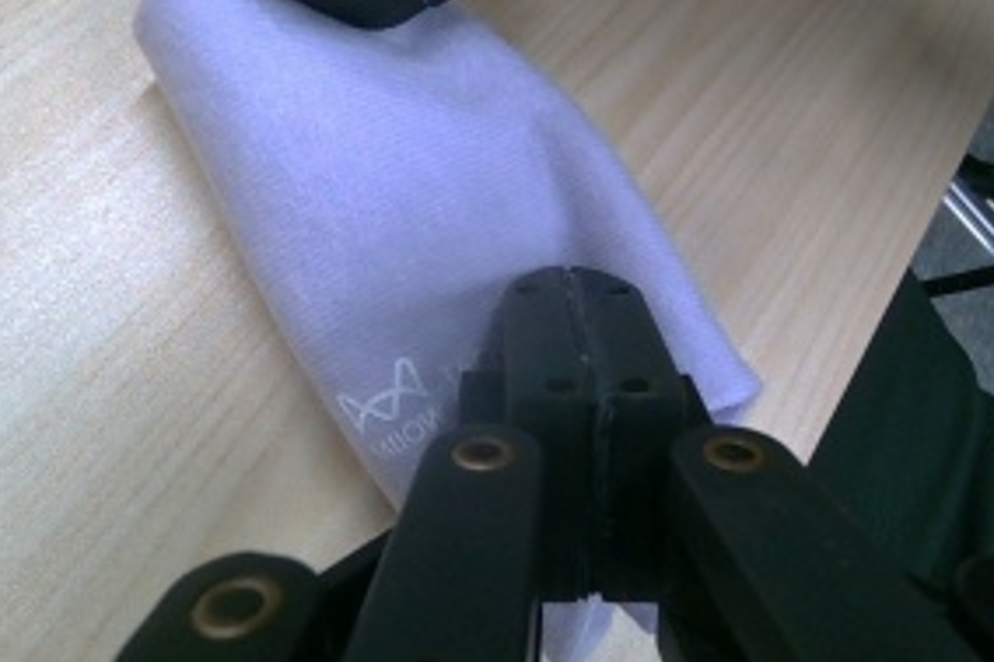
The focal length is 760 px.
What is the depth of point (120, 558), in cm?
10.1
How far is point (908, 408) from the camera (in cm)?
21.9
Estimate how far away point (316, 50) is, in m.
0.088
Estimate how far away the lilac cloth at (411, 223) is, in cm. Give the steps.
Physical size ~ 4.6 cm
Edge pixels: (271, 310), (584, 117)
Apparent size = sqrt((584 - 271)**2 + (310 - 117)**2) = 368 px
Depth = focal length * physical size / apparent size = 760 * 4.6 / 368 = 9.5 cm
